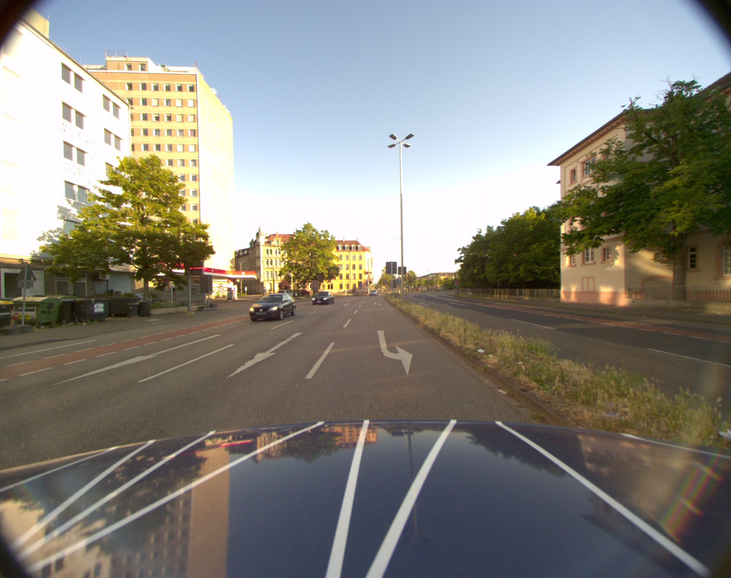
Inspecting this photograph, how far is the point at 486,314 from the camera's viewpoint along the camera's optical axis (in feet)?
48.9

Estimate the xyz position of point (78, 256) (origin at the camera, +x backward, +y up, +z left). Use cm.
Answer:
(-1461, 199, 1644)

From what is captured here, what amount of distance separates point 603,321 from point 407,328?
32.0 feet

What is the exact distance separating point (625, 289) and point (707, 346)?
43.7ft

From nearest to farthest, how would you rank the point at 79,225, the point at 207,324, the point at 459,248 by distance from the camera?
the point at 207,324 → the point at 79,225 → the point at 459,248

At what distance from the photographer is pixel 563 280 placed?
2299cm

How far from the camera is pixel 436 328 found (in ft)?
28.5

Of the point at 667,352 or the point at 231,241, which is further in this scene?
the point at 231,241

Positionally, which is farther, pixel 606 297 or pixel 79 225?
pixel 606 297

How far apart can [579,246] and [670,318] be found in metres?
6.58

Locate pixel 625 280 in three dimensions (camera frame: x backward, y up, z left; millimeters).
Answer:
(-17382, 753, -17488)

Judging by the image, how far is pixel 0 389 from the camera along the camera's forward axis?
4929mm

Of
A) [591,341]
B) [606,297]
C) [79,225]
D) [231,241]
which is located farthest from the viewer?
[231,241]

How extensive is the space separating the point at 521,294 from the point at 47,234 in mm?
42386

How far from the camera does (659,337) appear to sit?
26.6ft

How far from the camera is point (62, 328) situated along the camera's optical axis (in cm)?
1266

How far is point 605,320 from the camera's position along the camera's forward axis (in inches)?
499

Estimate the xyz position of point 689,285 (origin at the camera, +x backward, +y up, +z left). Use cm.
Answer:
(-1687, 41, -2118)

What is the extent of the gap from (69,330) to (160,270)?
8040 millimetres

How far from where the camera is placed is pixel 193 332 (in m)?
11.2

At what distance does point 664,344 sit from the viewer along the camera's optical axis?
7.21 meters

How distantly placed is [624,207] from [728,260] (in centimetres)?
814
